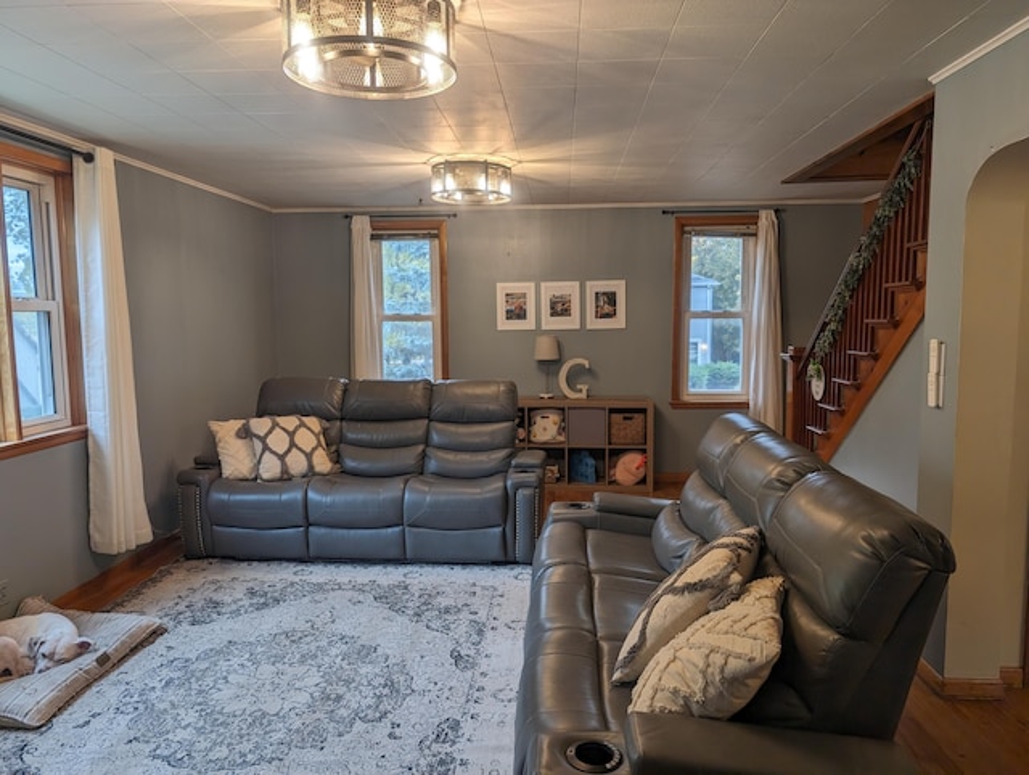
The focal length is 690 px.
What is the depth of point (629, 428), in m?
5.75
